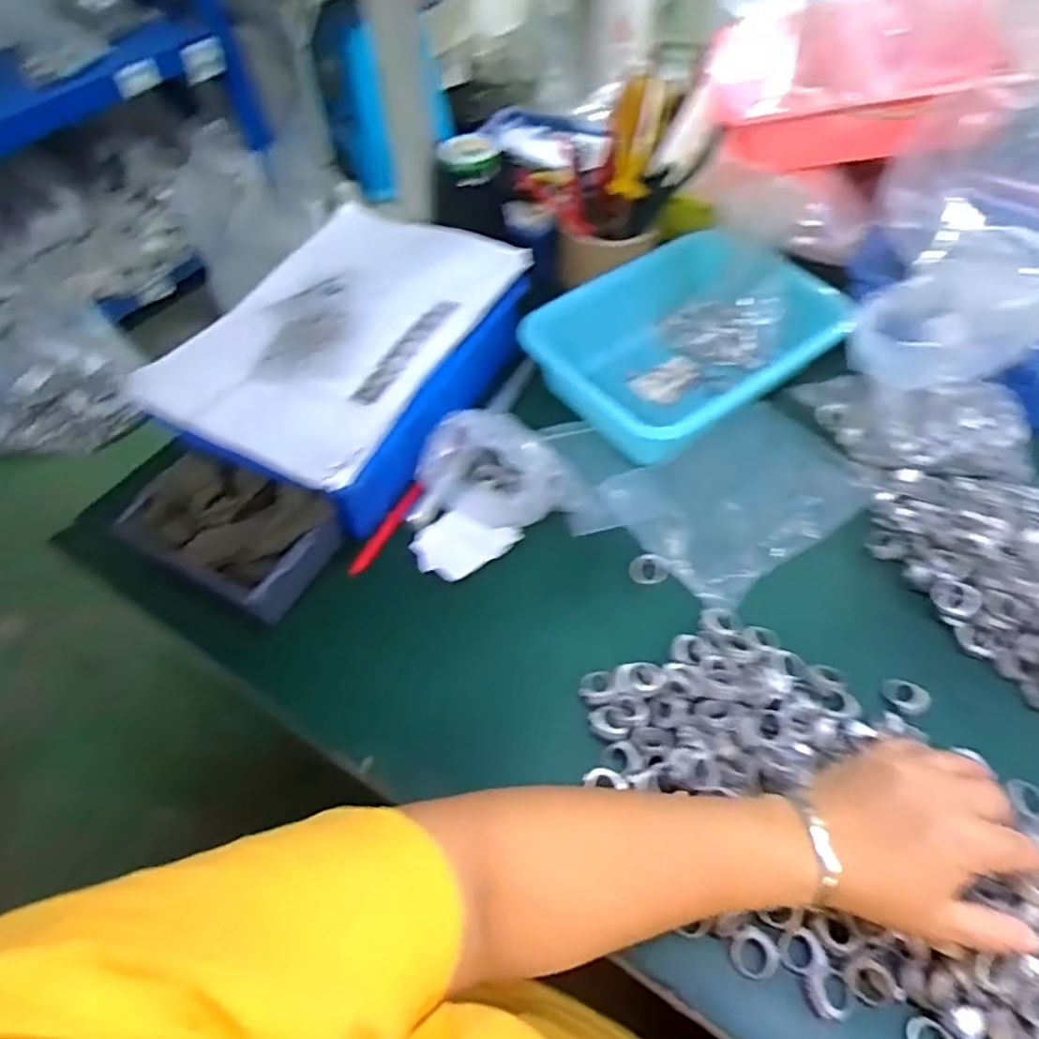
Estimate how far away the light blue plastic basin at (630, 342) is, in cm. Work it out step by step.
Edge pixels: (567, 408), (793, 264)
Actual size ≈ 25.7 cm
Apparent size = √((793 - 567)² + (408 - 264)²) = 268 px
Focal length ≈ 660 px
Distance = focal length × actual size / apparent size = 660 × 25.7 / 268 = 63.3 cm
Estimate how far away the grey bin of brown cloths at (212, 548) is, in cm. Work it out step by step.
Edge pixels: (150, 480), (318, 574)
Actual size ≈ 15.6 cm
Apparent size = √((318 - 150)² + (574 - 480)²) = 193 px
Distance = focal length × actual size / apparent size = 660 × 15.6 / 193 = 53.3 cm
